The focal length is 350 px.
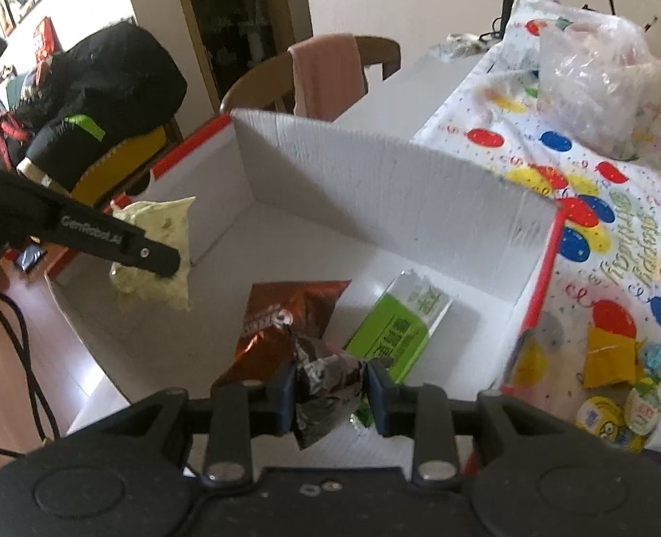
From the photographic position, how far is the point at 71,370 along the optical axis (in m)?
1.116

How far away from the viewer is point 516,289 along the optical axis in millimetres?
245

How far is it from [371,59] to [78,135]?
4.023 ft

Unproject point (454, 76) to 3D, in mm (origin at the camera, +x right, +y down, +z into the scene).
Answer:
(215, -338, 539)

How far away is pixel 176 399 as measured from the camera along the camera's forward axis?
0.265 ft

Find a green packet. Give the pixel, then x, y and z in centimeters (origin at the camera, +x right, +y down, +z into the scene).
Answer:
[398, 327], at (4.6, 4.0, 23.9)

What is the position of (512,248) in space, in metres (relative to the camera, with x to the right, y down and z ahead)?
(0.124, -0.015, 0.223)

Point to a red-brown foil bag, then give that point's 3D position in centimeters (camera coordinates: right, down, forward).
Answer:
(287, 312), at (-2.6, 2.7, 21.8)

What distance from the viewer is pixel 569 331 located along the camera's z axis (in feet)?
0.779

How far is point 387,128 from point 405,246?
22.3 cm

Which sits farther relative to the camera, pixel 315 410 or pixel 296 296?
pixel 296 296

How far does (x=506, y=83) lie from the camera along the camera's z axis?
0.487 meters

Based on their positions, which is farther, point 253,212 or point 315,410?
point 253,212

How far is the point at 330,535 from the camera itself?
0.136 ft

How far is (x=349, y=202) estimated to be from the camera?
0.292 meters

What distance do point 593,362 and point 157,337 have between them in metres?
0.353

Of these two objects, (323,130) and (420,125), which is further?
(420,125)

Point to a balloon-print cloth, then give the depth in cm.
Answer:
(630,226), 29.4 cm

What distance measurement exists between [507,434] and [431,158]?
19.0 cm

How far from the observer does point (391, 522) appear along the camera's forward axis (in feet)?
0.144
